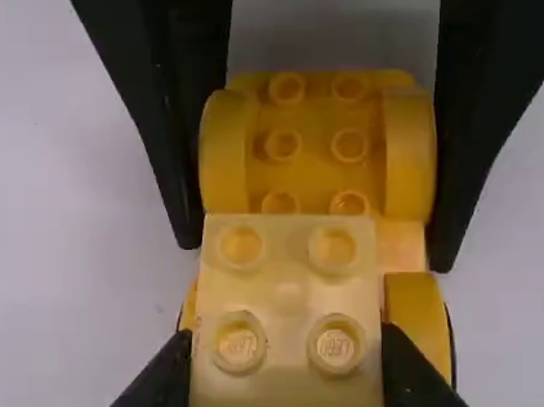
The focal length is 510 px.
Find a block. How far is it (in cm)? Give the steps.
Location: (288, 385)
Endpoints: (194, 345), (379, 345)
Size in the image = 379 - 194 = 185 px
Physical size ~ 3.1 cm
Distance = focal length * physical size / size in the image = 510 * 3.1 / 185 = 8.5 cm
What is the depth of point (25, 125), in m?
0.163
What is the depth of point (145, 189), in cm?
15.1
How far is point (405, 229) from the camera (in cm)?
11.4
